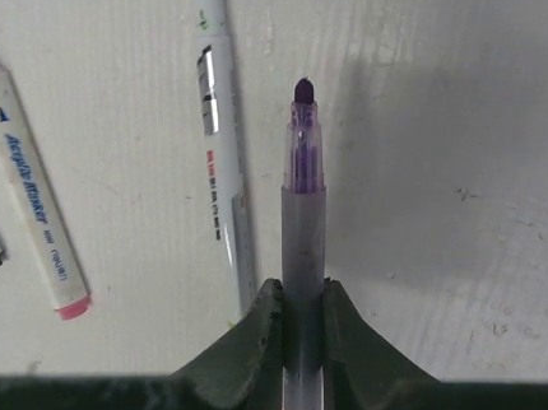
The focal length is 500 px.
Report the point-to-point distance between the uncapped purple pen located at (301,196) and the surface at (159,125).
a. 68 mm b. 33 mm c. 16 mm
a.
What's the distance from my viewpoint to the uncapped purple pen located at (301,196)?
a. 58 mm b. 242 mm c. 119 mm d. 29 mm
c.
Estimate depth: the surface at (546,246).
a. 69 mm b. 138 mm
b.
Which is the closer of the two, the surface at (203,3) or the surface at (100,186)?
a. the surface at (100,186) b. the surface at (203,3)
b.
Estimate how far from the lens the surface at (451,42) is.
a. 247 mm b. 129 mm c. 67 mm d. 35 mm
b.
Estimate the camera's range to the surface at (159,125).
a. 42 mm b. 83 mm c. 21 mm d. 165 mm
d.
